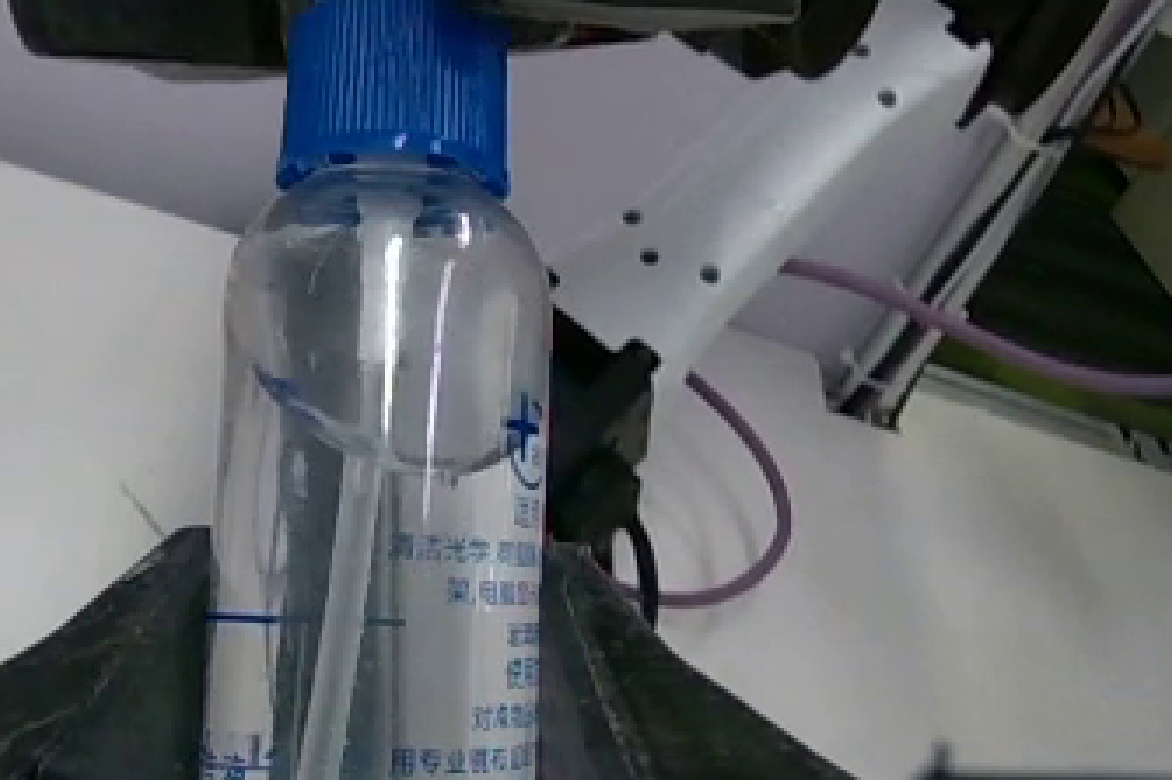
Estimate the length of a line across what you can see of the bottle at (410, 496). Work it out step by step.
Real size ≈ 3.0 cm
Opposite edges: (223, 489), (541, 502)
Size in the image = √((541 − 223)² + (502 − 489)²) = 318 px
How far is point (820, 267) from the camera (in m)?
0.756
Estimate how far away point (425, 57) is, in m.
0.133
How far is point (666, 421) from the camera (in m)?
0.737
